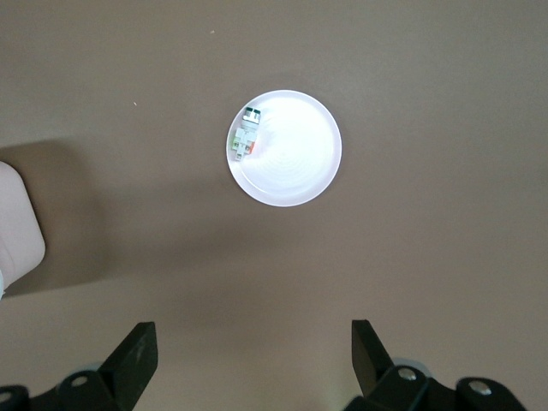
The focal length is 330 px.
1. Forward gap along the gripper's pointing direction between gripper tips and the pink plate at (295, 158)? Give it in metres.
0.397 metres
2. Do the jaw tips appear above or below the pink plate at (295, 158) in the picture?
below
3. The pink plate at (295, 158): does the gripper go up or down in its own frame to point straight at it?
up
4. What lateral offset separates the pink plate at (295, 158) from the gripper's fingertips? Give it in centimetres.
right: 4.7 centimetres
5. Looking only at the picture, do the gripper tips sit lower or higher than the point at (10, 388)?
higher
